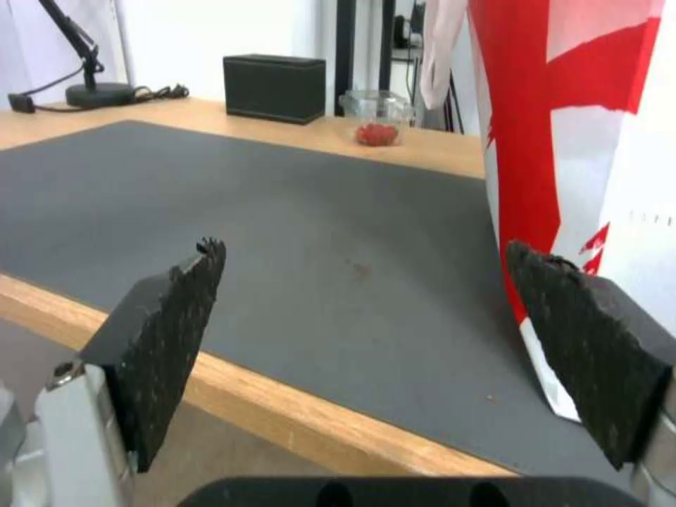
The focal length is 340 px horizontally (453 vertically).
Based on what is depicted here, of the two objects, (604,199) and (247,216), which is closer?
(604,199)

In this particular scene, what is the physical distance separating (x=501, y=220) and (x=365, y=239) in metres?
0.142

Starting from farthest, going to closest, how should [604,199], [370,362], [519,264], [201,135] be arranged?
1. [201,135]
2. [370,362]
3. [604,199]
4. [519,264]

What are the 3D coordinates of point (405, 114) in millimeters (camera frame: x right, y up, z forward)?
(125, 189, 636)

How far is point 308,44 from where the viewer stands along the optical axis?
91.7 centimetres

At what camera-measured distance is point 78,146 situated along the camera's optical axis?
56.9 cm

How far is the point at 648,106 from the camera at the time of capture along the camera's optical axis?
0.158 meters

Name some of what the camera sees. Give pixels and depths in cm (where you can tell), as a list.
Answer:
- bag (563, 106): 18.8 cm
- small clear container (377, 115)

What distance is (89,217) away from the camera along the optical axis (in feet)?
1.253

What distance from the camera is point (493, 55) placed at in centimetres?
24.7

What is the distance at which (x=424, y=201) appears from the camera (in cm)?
44.4

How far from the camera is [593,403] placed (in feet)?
0.286

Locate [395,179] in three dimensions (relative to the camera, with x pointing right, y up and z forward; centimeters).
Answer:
(8.3, 7.8, 50.1)

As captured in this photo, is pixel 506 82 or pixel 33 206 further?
pixel 33 206

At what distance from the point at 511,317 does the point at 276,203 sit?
0.275 metres

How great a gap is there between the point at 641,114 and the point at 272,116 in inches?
27.33

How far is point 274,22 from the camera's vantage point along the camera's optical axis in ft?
2.732

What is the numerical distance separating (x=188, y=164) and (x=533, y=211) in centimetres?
47.1
